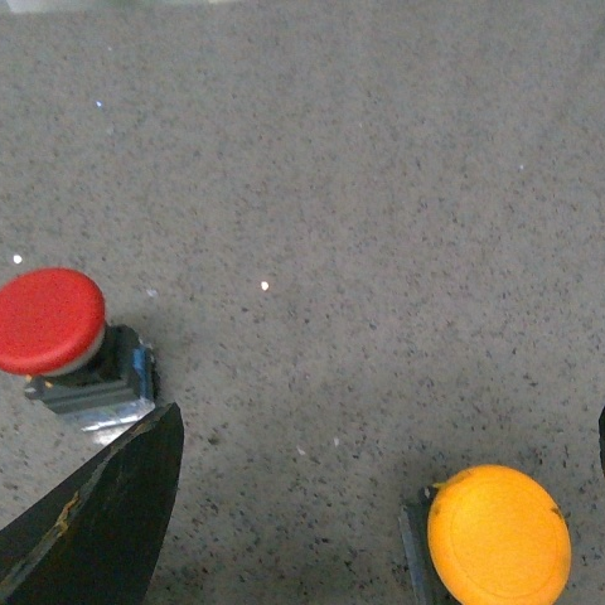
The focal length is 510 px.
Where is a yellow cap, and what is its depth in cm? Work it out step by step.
Pixel: (497, 536)
Endpoints: (427, 535), (569, 535)
Size in pixels = 569 - 427 = 142 px
Physical size: about 3.4 cm
Depth = focal length * physical size / size in pixels = 510 * 3.4 / 142 = 12.2 cm
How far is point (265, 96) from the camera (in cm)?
33.6
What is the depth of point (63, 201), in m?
0.277
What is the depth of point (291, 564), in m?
0.188
